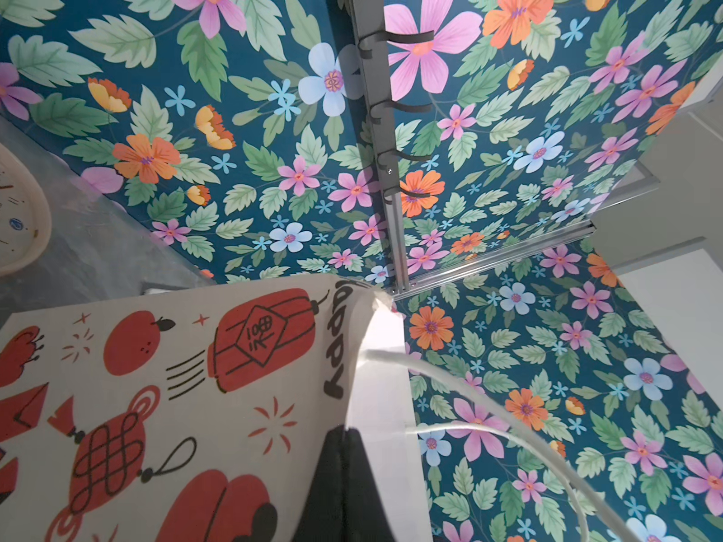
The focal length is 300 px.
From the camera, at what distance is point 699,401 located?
2.248 feet

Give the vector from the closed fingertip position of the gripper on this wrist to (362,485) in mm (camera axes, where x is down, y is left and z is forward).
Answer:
(-6, -6, -24)

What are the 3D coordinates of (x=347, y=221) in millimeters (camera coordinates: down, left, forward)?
(-93, 31, 618)

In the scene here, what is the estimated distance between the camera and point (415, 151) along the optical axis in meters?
0.516

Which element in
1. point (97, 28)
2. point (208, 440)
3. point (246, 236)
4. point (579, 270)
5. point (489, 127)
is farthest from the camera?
point (579, 270)

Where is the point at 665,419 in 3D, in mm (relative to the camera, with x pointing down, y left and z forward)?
(298, -649, 681)

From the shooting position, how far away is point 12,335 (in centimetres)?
17.7

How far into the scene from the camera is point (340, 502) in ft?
0.219

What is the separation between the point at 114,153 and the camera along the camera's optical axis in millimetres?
374

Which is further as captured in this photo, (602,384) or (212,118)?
(602,384)

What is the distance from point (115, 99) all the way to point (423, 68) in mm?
375

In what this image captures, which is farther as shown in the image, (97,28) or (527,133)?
(527,133)

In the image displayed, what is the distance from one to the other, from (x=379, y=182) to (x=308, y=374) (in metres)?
0.442

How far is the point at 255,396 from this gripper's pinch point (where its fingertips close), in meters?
0.043

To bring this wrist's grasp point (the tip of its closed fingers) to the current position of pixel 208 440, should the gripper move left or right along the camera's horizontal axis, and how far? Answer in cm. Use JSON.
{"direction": "left", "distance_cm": 5.3}

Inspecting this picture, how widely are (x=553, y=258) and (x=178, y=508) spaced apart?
988 mm

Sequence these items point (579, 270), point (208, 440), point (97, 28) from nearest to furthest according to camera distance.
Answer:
1. point (208, 440)
2. point (97, 28)
3. point (579, 270)

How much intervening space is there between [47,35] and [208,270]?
0.391 metres

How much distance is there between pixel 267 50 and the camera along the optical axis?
13.62 inches

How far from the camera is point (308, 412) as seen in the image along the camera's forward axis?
0.108 metres

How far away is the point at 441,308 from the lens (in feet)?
2.860

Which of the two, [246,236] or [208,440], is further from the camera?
[246,236]

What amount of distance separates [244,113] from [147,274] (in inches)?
10.14

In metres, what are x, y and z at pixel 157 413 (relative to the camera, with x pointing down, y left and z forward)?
(0.057, 0.087, 0.123)

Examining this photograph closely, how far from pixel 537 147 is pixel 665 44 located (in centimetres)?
18.6

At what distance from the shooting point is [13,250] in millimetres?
242

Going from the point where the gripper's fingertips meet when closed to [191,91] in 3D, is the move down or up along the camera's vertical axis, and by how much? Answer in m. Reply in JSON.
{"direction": "up", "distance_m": 0.252}
